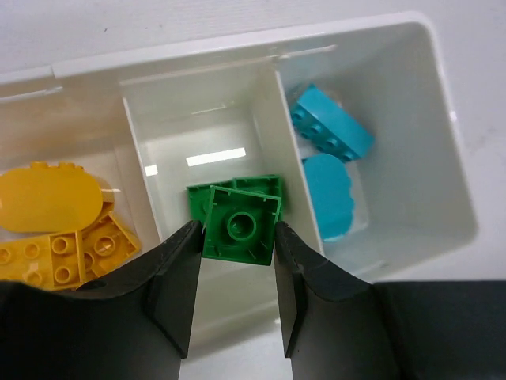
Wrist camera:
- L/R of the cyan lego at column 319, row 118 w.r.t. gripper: right
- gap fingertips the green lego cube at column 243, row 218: 0.9 centimeters
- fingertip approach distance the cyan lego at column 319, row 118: 9.8 centimeters
